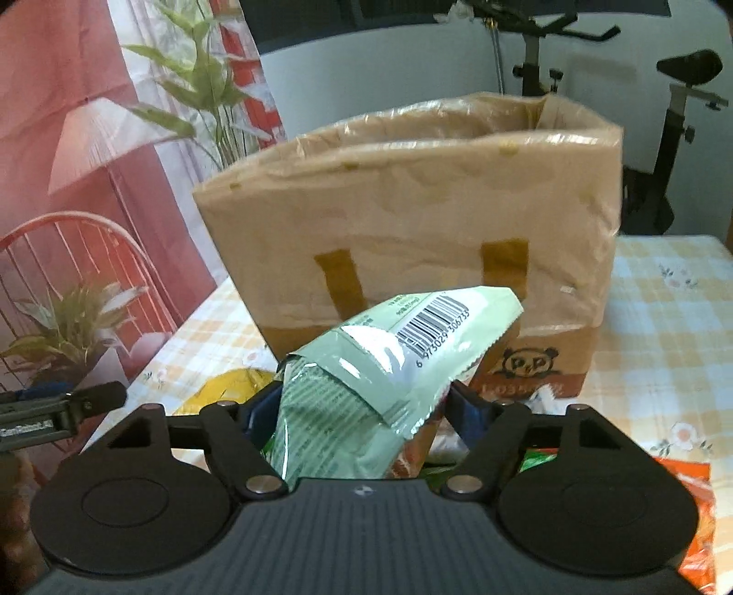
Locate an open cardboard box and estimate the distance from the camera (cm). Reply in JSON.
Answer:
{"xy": [412, 206], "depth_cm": 18.6}

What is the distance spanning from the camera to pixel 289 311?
27.9cm

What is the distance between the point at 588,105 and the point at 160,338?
163.1 centimetres

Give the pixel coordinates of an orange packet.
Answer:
(705, 515)

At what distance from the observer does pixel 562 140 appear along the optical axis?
0.13m

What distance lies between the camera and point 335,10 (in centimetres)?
102.6

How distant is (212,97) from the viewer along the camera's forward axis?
582mm

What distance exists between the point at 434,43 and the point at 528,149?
56.29 inches

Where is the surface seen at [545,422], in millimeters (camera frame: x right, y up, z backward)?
(49, -32, -79)

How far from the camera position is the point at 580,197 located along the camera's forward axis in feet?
0.49

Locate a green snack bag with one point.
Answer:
(390, 365)

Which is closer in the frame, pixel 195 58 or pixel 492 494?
pixel 492 494

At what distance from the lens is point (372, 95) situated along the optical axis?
1.11m

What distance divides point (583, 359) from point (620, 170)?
0.472ft

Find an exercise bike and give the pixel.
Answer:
(664, 137)

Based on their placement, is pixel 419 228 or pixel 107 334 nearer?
pixel 419 228

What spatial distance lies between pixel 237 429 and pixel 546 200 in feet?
0.57

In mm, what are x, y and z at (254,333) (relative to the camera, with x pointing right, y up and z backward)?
(-150, -43, -457)

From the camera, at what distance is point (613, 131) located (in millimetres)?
128

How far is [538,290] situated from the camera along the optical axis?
0.19 m

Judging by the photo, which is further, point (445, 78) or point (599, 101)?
point (445, 78)
